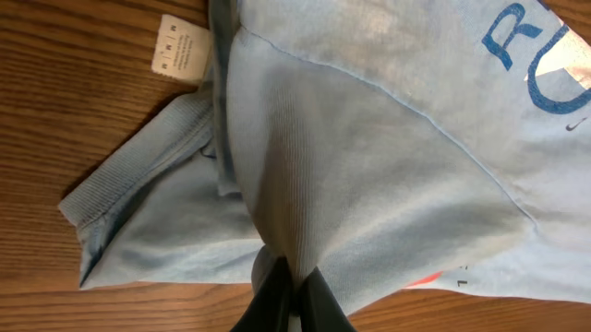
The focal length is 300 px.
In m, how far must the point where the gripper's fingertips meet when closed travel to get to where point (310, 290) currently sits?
0.026

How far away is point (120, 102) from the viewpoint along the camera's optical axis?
0.142 m

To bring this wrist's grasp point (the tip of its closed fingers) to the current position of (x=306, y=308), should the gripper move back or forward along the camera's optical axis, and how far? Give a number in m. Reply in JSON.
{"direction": "back", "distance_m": 0.031}

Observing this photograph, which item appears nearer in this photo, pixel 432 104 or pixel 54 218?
pixel 54 218

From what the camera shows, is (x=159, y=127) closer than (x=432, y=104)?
Yes

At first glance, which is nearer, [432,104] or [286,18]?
[286,18]

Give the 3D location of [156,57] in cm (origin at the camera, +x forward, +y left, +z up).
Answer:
(13.8, 6.5, 5.1)

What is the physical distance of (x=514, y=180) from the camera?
233 mm

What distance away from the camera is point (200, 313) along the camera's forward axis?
213 mm

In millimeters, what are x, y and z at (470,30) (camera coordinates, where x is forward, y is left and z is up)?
(173, -101, 79)

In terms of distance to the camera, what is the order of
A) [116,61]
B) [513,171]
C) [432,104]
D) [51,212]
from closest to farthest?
[116,61] → [51,212] → [432,104] → [513,171]

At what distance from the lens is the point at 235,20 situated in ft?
0.447

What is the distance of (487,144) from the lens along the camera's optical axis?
0.212 metres

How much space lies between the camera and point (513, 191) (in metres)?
0.237

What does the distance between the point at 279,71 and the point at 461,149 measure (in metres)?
0.141

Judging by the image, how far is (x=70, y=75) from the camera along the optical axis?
0.133 m

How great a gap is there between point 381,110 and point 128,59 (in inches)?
5.32

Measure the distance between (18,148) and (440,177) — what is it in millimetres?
236

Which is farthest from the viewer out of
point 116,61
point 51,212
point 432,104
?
point 432,104

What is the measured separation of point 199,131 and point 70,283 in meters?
0.126

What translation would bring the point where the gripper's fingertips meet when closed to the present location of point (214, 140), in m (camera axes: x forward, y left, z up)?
(0.057, 0.041, 0.047)

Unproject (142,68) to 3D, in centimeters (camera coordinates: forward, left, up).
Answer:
(13.9, 7.2, 4.6)

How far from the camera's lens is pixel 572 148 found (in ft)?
0.774

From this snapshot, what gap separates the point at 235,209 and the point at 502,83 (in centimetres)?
18.9

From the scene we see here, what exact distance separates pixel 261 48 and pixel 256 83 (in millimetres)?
17

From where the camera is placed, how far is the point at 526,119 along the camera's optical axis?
21.2 cm

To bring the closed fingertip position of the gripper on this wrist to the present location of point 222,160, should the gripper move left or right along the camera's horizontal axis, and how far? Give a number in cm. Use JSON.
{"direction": "left", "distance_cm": 3.8}
